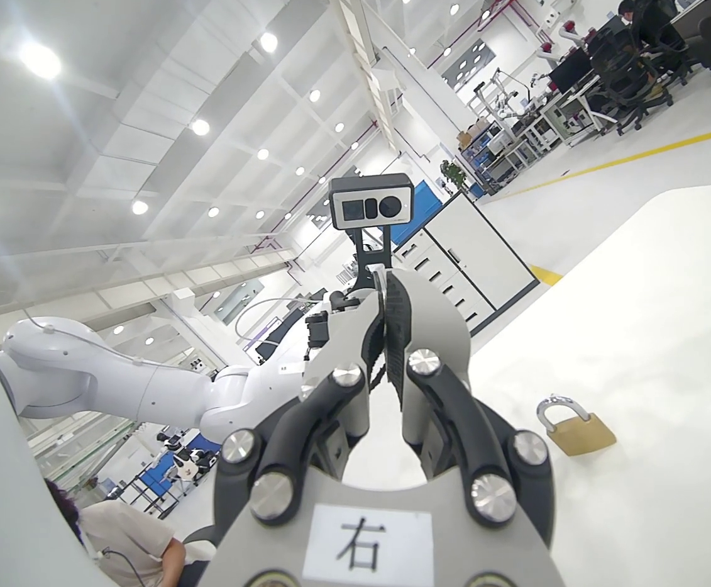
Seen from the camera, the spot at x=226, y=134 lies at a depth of 158.9 inches.
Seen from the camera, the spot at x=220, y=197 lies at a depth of 191.8 inches.
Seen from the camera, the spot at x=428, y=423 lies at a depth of 3.3 inches.
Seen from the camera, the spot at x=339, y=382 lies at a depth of 3.3 inches.
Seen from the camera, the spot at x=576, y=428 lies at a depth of 9.0 inches.
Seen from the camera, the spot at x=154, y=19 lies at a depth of 98.9 inches.
